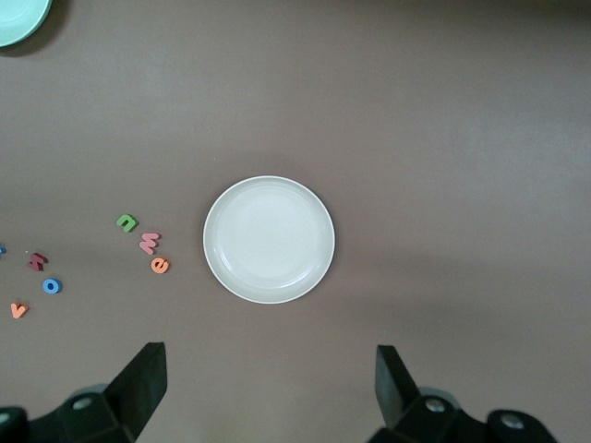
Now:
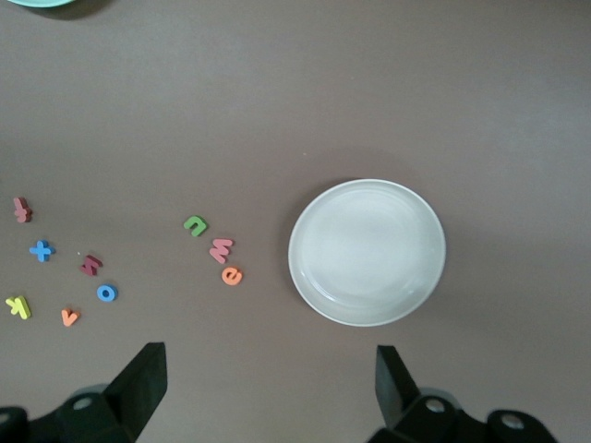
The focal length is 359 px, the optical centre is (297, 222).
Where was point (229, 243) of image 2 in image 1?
[156, 236]
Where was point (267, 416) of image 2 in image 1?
[199, 394]
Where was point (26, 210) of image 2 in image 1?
out of view
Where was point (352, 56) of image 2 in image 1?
[246, 79]
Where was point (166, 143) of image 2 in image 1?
[99, 154]
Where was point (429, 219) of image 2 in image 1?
[319, 207]
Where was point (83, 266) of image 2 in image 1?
[30, 262]
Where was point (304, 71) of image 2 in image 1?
[208, 92]
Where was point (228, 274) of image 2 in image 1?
[156, 264]
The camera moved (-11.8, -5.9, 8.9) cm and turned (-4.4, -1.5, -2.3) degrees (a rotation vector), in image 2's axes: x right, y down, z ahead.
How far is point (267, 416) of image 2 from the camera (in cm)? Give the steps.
In image 1: (199, 394)
Lens distortion: small
Corrected for the turn = (199, 394) rotated by (4.4, 1.5, 2.3) degrees = (206, 357)
Parallax in x = 206 - 267 = -61 px
Pixels from centre = 206 - 297 = -91 px
Depth = (focal length * move right - pixels from centre * move ahead) / parallax = (359 * (-11.8) - (-91) * 8.9) / (-61) = (-4236.2 - (-809.9)) / (-61) = -3426.3 / (-61) = 56.2 cm
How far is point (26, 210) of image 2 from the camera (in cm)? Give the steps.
In image 1: out of view, so can't triangulate
Estimated depth: about 47.6 cm
